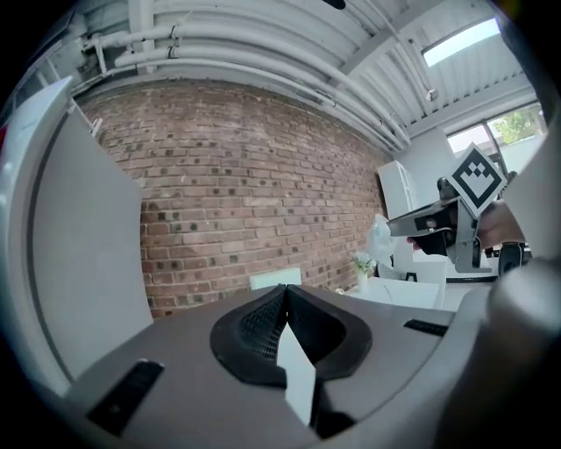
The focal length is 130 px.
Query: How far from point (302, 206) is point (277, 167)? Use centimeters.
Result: 30.2 centimeters
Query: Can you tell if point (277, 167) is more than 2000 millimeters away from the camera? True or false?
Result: false
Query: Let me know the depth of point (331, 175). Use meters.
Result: 1.020 meters
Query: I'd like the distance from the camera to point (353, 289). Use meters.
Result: 0.896 meters
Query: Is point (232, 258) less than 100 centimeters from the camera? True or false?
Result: true
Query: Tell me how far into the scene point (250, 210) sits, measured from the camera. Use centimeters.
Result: 69.6 centimeters
